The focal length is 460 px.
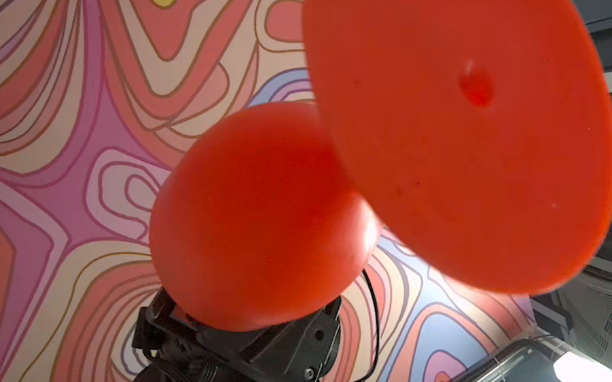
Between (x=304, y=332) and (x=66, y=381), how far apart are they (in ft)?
1.848

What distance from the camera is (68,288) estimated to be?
68.9 centimetres

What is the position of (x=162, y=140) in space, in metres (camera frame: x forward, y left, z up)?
(0.689, 0.190, 0.069)

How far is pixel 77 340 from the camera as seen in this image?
2.289 feet

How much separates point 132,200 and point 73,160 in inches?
3.31

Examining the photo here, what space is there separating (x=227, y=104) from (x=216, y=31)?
0.320ft

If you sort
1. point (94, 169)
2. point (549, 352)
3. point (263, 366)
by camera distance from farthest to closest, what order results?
point (549, 352) > point (94, 169) > point (263, 366)

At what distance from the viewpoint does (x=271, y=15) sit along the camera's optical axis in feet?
2.287

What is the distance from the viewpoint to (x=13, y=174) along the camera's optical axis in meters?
0.663

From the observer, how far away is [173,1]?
0.673 m

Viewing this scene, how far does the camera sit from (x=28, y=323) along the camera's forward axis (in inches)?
26.96

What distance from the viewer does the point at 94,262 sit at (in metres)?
0.690

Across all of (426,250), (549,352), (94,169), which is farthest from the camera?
(549,352)

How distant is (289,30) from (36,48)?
1.048 ft

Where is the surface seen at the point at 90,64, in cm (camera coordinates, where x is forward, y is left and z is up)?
(66.4, 27.2, 15.8)

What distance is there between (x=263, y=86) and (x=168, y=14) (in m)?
0.154

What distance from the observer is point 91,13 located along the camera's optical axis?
2.161ft

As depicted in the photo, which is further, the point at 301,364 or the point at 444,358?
the point at 444,358

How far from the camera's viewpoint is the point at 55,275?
2.244ft

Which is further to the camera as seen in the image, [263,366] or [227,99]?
[227,99]

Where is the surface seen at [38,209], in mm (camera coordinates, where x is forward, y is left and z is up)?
(672, 330, -19)

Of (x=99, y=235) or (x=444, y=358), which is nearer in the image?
(x=99, y=235)

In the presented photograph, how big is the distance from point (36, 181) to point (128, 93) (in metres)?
0.151
